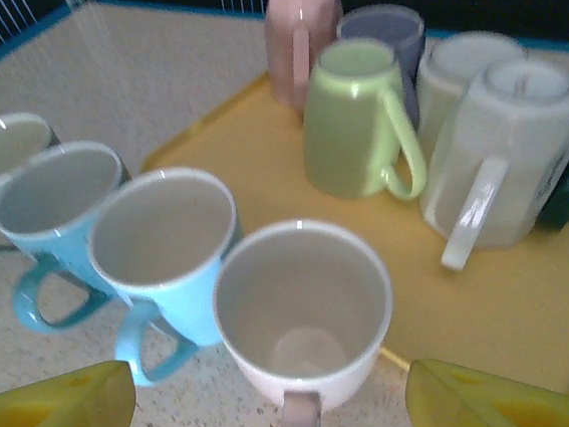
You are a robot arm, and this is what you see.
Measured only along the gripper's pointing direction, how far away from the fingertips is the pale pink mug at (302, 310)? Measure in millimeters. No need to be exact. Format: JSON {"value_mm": 145}
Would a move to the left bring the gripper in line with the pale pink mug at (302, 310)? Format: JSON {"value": false}
